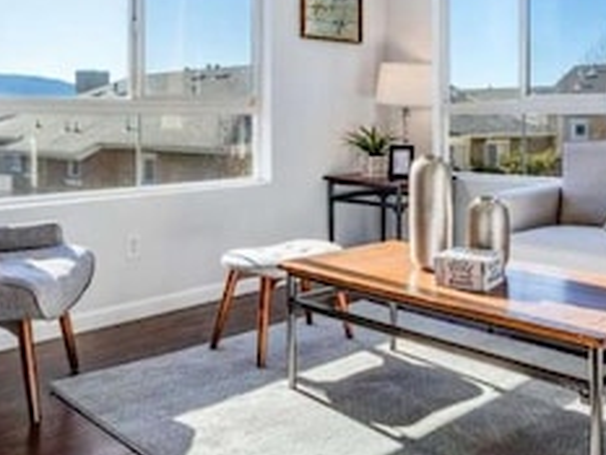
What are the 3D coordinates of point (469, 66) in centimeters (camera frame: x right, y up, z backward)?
(110, 106, -466)

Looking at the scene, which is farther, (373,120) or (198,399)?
(373,120)

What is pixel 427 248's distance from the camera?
8.40 feet

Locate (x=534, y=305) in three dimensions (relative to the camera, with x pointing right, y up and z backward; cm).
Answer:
(67, -21, -210)

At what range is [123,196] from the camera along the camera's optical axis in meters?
3.77

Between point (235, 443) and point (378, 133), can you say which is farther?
point (378, 133)

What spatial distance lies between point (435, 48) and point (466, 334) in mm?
2109

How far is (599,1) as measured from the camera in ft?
12.8

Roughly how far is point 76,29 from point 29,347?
169cm

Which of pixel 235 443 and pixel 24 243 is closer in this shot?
pixel 235 443

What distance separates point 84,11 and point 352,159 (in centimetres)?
195

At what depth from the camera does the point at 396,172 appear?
4.63m

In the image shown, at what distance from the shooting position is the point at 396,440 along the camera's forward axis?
93.5 inches

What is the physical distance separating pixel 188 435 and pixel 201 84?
222 cm

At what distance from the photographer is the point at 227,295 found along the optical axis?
10.6 feet

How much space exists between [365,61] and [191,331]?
7.31ft

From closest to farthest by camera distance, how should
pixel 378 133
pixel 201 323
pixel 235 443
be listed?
pixel 235 443 → pixel 201 323 → pixel 378 133

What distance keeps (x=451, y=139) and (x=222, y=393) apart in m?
2.65

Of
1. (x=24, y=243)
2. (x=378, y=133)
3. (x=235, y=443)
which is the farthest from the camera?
(x=378, y=133)

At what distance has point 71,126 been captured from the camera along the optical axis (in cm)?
366

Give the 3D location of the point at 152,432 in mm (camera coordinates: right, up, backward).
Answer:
(-466, -636, -2514)

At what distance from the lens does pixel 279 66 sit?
4.35 m

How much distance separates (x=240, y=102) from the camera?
14.2 feet
